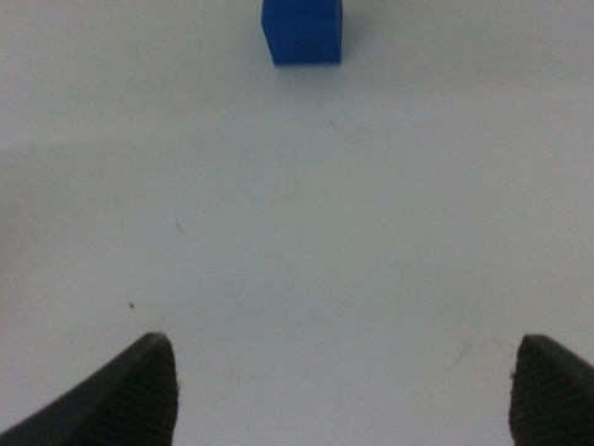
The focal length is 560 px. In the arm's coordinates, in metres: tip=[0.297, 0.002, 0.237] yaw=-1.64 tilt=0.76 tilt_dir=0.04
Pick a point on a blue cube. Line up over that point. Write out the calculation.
Blue cube: pixel (303, 30)
Going straight down, the gripper lands at: (367, 435)
Offset right in the image ≈ -0.032 m
Offset up in the image ≈ 0.250 m
Image right, in the arm's axes = (cos(yaw), sin(yaw)) = (cos(-1.64), sin(-1.64)) = (-0.069, -0.998)
Image up, in the arm's axes = (-sin(yaw), cos(yaw)) = (0.998, -0.069)
Move = offset right × image right + offset up × image up = -0.032 × (-0.069, -0.998) + 0.250 × (0.998, -0.069) = (0.252, 0.015) m
New position = tip + move = (0.297, 0.002) + (0.252, 0.015) = (0.549, 0.017) m
Length of the move = √(0.252² + 0.015²) = 0.252 m
Lined up before moving (within 0.02 m)? 0.252 ≥ 0.02, so no
